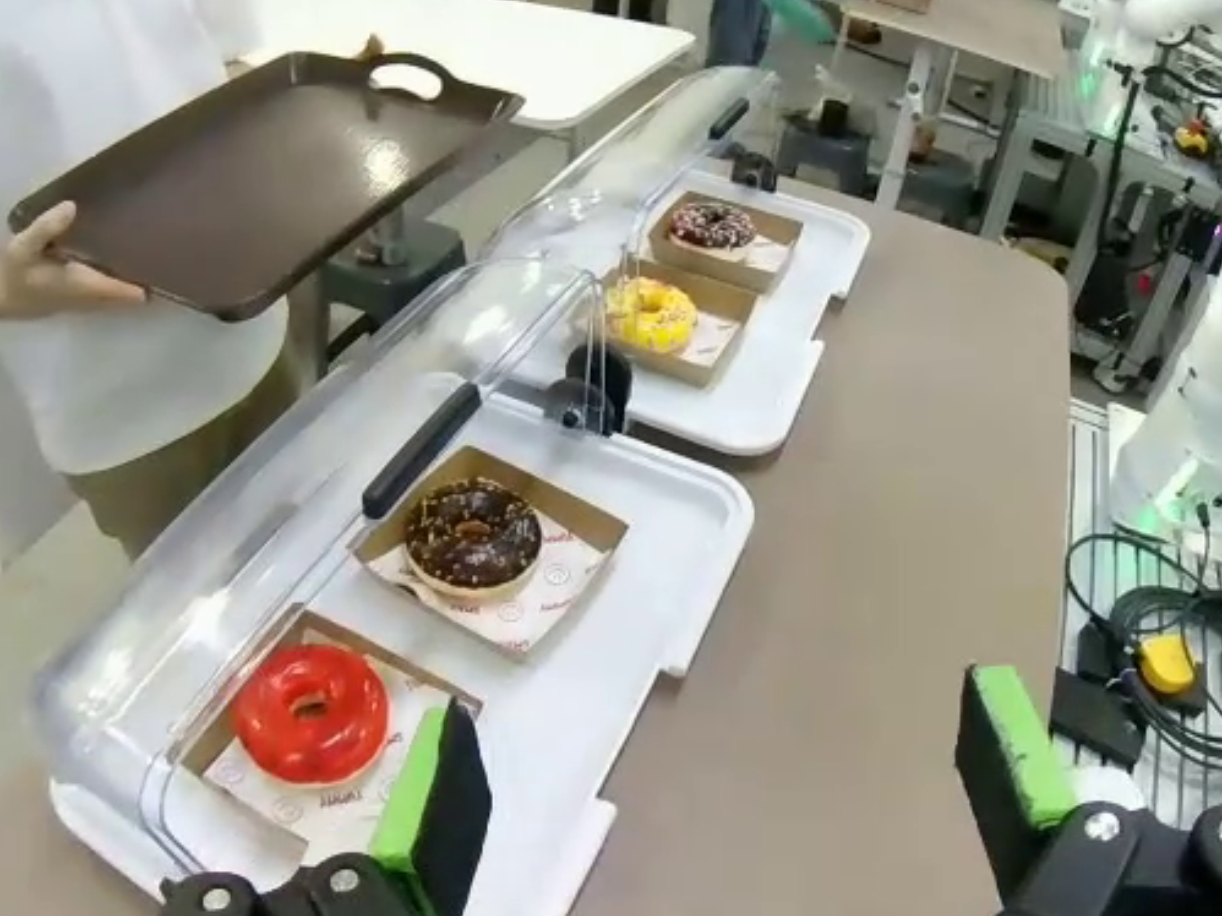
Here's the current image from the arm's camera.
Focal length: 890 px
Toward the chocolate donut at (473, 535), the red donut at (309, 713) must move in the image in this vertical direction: up.
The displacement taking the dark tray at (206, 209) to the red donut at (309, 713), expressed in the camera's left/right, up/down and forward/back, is 13.0 centimeters right, 32.6 centimeters down and 11.8 centimeters back.
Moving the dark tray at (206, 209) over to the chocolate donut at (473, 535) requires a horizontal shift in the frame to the right.
